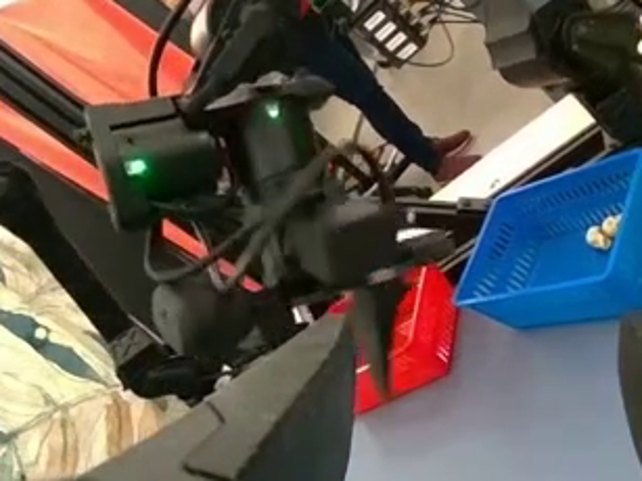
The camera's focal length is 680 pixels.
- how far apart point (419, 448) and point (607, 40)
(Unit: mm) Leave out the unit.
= 349
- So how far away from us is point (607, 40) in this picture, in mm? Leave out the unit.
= 470
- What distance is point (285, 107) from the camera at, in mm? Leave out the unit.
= 417
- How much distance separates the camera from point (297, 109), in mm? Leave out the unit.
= 420
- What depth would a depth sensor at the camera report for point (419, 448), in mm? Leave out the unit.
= 544
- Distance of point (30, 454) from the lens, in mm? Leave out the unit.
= 1877
